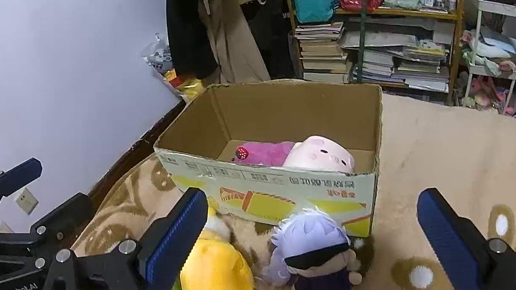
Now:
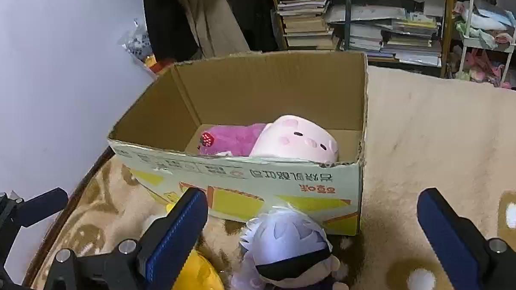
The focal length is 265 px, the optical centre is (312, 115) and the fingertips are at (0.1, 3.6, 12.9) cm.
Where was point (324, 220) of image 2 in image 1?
[343, 221]
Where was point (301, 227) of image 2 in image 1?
[326, 225]
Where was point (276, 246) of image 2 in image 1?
[305, 240]
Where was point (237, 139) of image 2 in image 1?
[268, 154]
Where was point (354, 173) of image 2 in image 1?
[371, 182]
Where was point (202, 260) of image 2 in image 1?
[238, 255]
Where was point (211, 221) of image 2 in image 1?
[242, 223]
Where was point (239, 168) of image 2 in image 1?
[280, 176]
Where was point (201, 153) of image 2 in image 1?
[240, 163]
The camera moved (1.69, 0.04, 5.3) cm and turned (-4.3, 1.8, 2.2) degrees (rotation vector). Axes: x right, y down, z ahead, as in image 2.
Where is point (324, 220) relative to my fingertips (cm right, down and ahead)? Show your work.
In image 1: (343, 221)
Lens distortion: too large to triangulate
Estimated depth ≈ 21.1 cm
Right of the camera ≈ 1.0 cm
Down from the camera ≈ 8.8 cm
From the fingertips = (right, down, depth) − fingertips = (1.0, 8.8, 21.1) − (0.1, 3.6, 12.9) = (0.9, 5.2, 8.2) cm
Is that point where the fingertips would close? no
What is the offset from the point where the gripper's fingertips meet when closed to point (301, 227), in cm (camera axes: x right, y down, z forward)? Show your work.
In image 1: (326, 225)
Lens distortion: small
Without the rotation = (326, 225) rotated by (4.3, -1.8, -2.2) degrees = (321, 202)
Disparity in y = 202 − 227 = -25 px
Pixels from centre = 202 − 115 = 87 px
Depth = (focal length × move down − pixels from centre × move ahead) ÷ disparity = (265 × 0.04 − 87 × 5.3) ÷ (-25) = (10.6 − 461.1) ÷ (-25) = -450.5 ÷ (-25) = 18.0 cm
Right of the camera ≈ -0.8 cm
Down from the camera ≈ 8.1 cm
From the fingertips = (right, down, depth) − fingertips = (-0.8, 8.1, 18.0) − (0.1, 3.6, 12.9) = (-0.9, 4.5, 5.1) cm
Is that point where the fingertips would close? no
